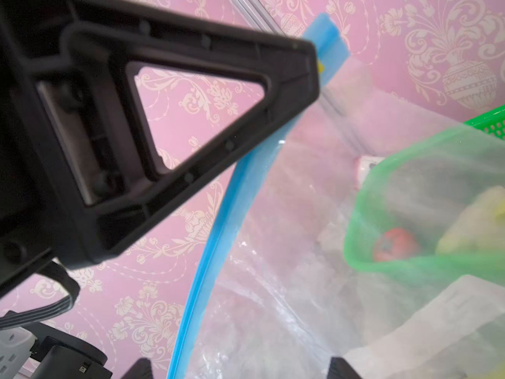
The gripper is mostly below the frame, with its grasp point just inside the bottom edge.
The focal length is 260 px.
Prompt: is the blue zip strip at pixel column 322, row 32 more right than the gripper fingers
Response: yes

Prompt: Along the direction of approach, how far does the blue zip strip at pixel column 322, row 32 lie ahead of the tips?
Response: 34 millimeters

